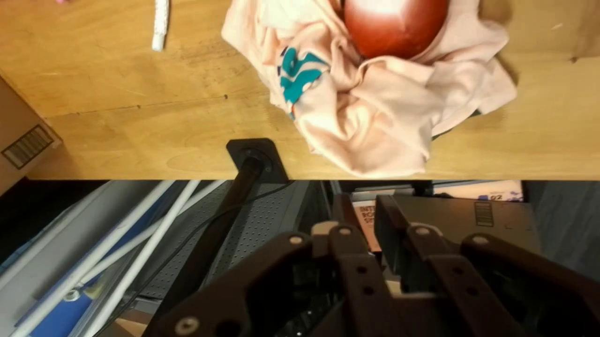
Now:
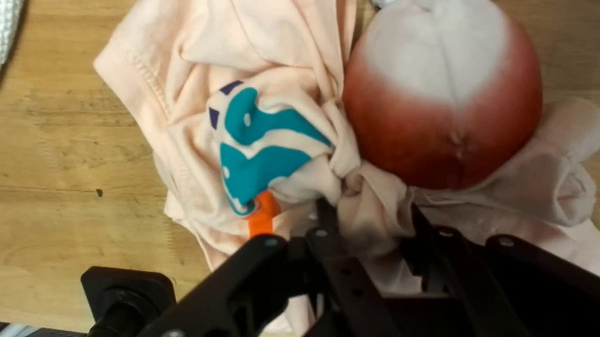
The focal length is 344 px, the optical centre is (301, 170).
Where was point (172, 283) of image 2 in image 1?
[274, 142]
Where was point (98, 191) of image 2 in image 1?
[225, 95]
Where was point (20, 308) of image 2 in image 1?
[197, 170]
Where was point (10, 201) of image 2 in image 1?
[181, 109]
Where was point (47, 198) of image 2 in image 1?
[199, 104]
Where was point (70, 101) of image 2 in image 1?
[201, 47]
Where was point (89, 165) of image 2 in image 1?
[218, 82]
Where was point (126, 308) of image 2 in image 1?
[253, 159]
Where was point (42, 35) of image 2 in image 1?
[181, 14]
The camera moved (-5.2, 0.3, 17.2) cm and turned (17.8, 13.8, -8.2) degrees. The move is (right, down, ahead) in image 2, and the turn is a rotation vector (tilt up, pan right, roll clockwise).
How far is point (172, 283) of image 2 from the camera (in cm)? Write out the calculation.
Match in image 1: (274, 142)
Lens distortion: small
Without the rotation = (274, 142) rotated by (-17.8, -13.8, 8.2) degrees = (182, 242)
Shift in y = 242 − 283 = -41 px
Pixels from centre = 242 − 170 = 72 px
Depth = (focal length × move down − pixels from centre × move ahead) ÷ shift = (344 × 0.3 − 72 × 17.2) ÷ (-41) = (103.2 − 1238.4) ÷ (-41) = -1135.2 ÷ (-41) = 27.7 cm
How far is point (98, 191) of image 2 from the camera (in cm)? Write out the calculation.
Match in image 1: (225, 95)
Lens distortion: small
Without the rotation = (225, 95) rotated by (-17.8, -13.8, 8.2) degrees = (139, 185)
Shift in x = 139 − 98 = 41 px
Pixels from centre = 139 − 301 = -162 px
Depth = (focal length × move right − pixels from centre × move ahead) ÷ shift = (344 × (-5.2) − (-162) × 17.2) ÷ 41 = (-1788.8 − (-2786.4)) ÷ 41 = 997.6 ÷ 41 = 24.3 cm
